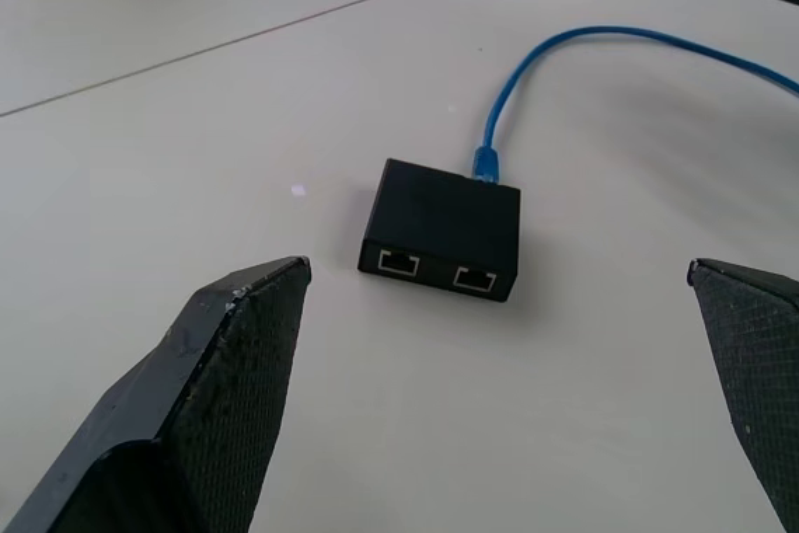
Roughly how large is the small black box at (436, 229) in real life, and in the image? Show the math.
Physical span: about 5.1 cm
Edges: (372, 214), (517, 248)
Span in pixels = sqrt((517 - 372)^2 + (248 - 214)^2) = 149 px
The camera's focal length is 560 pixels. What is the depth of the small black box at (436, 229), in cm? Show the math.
Depth = focal length * physical span / span in pixels = 560 * 5.1 / 149 = 19.2 cm
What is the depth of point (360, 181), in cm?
21.5
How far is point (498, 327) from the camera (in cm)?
18.2
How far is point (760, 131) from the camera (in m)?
0.31
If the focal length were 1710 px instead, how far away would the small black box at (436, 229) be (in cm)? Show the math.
Depth = focal length * physical span / span in pixels = 1710 * 5.1 / 149 = 58.5 cm
